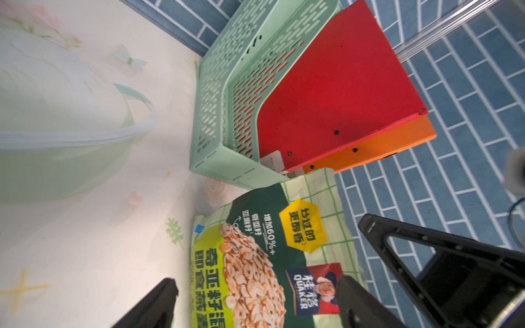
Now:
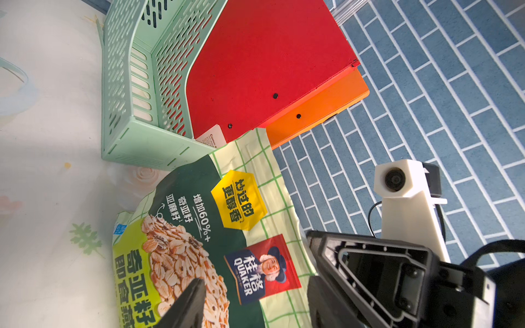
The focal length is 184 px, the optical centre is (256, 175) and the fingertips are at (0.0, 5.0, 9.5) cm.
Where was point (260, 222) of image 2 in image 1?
[320, 247]
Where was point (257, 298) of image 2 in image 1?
[311, 314]
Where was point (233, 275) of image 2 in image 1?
[292, 288]
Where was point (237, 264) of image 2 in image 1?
[296, 280]
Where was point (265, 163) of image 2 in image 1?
[329, 198]
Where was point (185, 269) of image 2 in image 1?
[252, 273]
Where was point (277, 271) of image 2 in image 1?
[332, 295]
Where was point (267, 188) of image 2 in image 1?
[329, 220]
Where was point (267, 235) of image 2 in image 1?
[325, 260]
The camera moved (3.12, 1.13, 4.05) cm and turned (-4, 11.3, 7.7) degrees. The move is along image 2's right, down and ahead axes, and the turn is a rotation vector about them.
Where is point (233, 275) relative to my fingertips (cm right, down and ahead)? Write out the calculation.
Match in image 1: (292, 288)
Lens distortion: small
With the camera's turn undone = (292, 288) rotated by (4, -11.3, -7.7) degrees = (268, 265)
Disparity in x = 268 - 233 = 35 px
Pixels from centre = 268 - 256 = 12 px
Depth = (focal length · move right - pixels from centre · move ahead) / disparity = (184 · 3.12 - 12 · 4.05) / 35 = (574.08 - 48.6) / 35 = 525.48 / 35 = 15.0 cm
Right of the camera ≈ -1.9 cm
Down from the camera ≈ 7.6 cm
Offset = (right, down, depth) - fingertips = (-1.9, 7.6, 15.0) - (0.0, 5.0, 9.5) = (-1.9, 2.6, 5.5) cm
Between the fingers? no
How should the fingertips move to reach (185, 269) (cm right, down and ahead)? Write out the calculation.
Match in image 1: (252, 273)
Lens distortion: small
With the camera's turn undone = (252, 273) rotated by (4, -11.3, -7.7) degrees = (228, 261)
Disparity in x = 228 - 185 = 43 px
Pixels from centre = 228 - 256 = -28 px
Depth = (focal length · move right - pixels from centre · move ahead) / disparity = (184 · 3.12 - (-28) · 4.05) / 43 = (574.08 - (-113.4)) / 43 = 687.48 / 43 = 16.0 cm
Right of the camera ≈ -6.2 cm
Down from the camera ≈ 7.6 cm
Offset = (right, down, depth) - fingertips = (-6.2, 7.6, 16.0) - (0.0, 5.0, 9.5) = (-6.2, 2.6, 6.5) cm
Between the fingers? no
